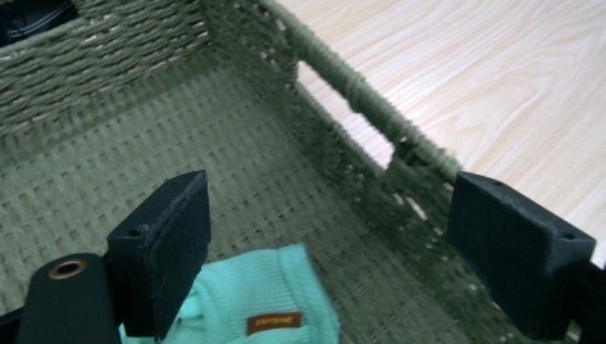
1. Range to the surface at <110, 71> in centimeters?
28.5 cm
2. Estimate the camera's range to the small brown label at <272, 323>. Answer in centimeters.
18.6 cm
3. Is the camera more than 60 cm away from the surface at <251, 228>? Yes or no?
no
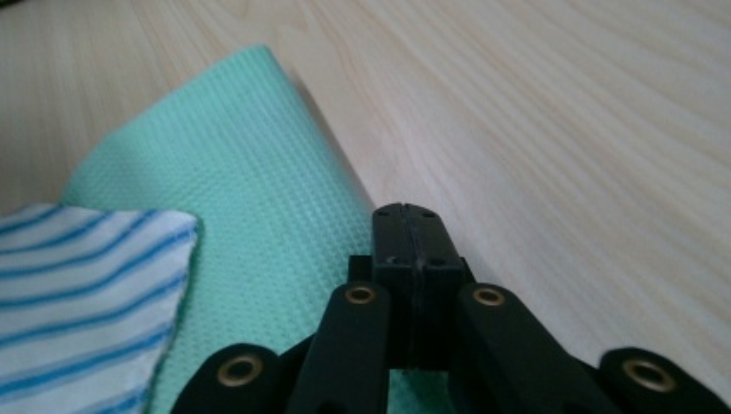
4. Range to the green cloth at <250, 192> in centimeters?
11.2 cm
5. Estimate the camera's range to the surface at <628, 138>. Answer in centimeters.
13.7 cm
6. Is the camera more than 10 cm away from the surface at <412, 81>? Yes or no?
yes
